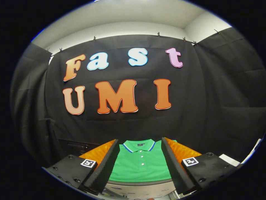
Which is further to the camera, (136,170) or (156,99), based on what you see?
(156,99)

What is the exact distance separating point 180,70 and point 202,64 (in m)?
0.35

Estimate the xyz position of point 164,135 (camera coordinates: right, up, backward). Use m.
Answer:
(0.305, -0.403, -0.785)

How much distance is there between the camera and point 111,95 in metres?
0.78

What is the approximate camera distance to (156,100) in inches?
31.09

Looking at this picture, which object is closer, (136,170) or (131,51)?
(136,170)

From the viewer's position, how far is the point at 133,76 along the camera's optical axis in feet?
2.60

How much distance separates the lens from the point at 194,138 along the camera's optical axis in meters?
0.78

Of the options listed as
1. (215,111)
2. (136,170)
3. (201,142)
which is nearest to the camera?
(136,170)

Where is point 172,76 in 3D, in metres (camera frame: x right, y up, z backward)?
(0.373, 0.264, -0.793)

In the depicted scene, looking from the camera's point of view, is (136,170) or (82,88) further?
(82,88)

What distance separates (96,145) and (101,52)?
97.3 centimetres

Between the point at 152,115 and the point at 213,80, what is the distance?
789 millimetres

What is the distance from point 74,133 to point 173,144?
1.04 meters

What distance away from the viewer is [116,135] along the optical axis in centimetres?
78.3

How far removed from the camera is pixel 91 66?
0.81m

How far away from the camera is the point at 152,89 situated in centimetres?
79.0

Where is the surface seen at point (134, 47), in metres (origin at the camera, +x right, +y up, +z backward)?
(0.005, 0.638, -0.810)

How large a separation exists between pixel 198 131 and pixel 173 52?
105.6 centimetres

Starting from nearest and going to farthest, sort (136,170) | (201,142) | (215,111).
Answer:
(136,170)
(215,111)
(201,142)

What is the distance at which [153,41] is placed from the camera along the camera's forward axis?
2.639 feet

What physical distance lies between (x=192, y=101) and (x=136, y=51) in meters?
0.83

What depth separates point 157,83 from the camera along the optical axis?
0.79 metres
